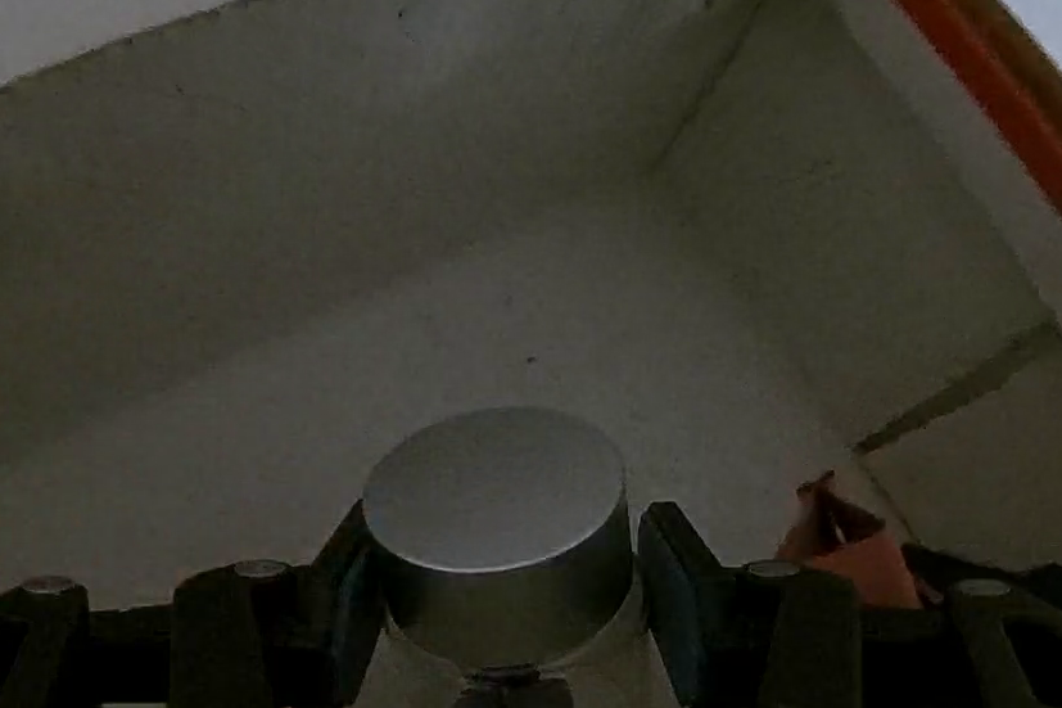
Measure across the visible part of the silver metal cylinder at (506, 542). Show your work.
Actual size ≈ 3.3 cm
Opposite edges: (377, 575), (630, 511)
Size in pixels = √((630 − 377)² + (575 − 511)²) = 261 px
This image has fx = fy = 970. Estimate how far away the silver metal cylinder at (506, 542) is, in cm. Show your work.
Distance = focal length × actual size ÷ size in pixels = 970 × 3.3 ÷ 261 = 12.3 cm
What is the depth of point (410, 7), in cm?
15.0
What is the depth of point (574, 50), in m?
0.190
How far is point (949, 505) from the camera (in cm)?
21.4
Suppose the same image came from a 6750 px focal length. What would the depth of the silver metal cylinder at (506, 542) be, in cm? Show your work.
Distance = focal length × actual size ÷ size in pixels = 6750 × 3.3 ÷ 261 = 85.3 cm
